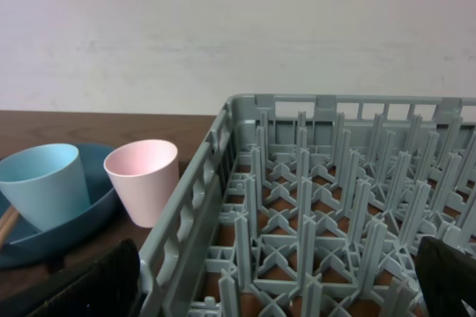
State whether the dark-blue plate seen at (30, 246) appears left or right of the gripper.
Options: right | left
left
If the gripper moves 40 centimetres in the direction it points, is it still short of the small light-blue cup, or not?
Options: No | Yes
No
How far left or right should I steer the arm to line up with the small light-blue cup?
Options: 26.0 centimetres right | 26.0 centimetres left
26.0 centimetres left
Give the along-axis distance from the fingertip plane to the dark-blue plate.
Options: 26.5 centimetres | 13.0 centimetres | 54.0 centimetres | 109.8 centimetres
13.0 centimetres
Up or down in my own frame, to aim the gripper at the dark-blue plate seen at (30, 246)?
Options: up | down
down
